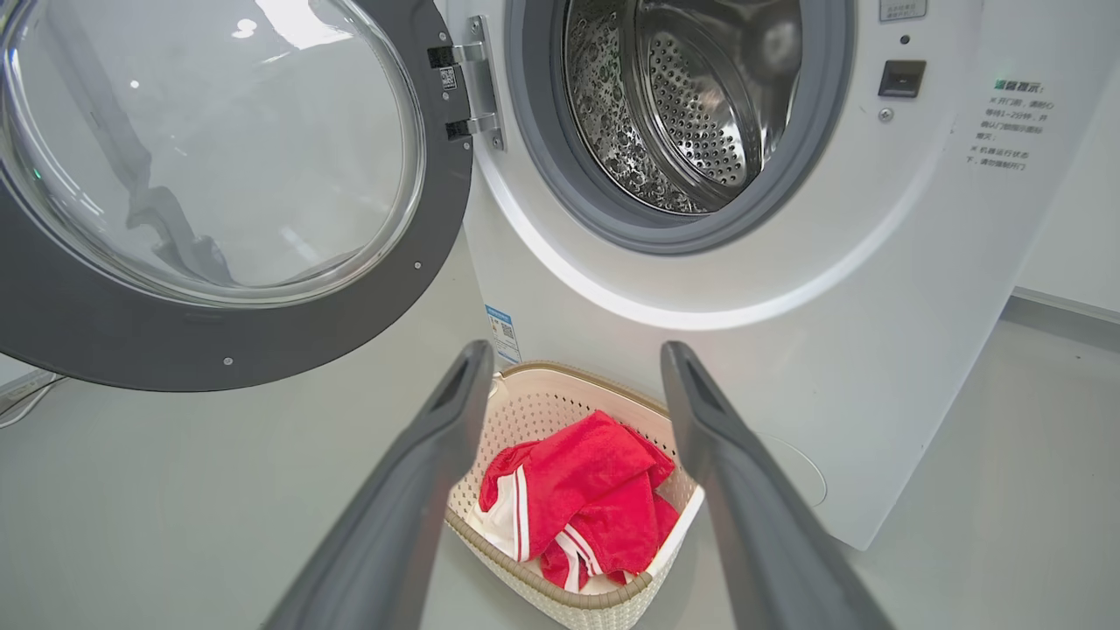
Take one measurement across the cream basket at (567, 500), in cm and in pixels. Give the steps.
Actual size ≈ 24.2 cm
Edge pixels: (521, 596), (623, 388)
Size in pixels = √((623 − 521)² + (596 − 388)²) = 232 px
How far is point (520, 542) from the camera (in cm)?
45.2
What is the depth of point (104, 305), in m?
0.220
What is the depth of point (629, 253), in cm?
46.8
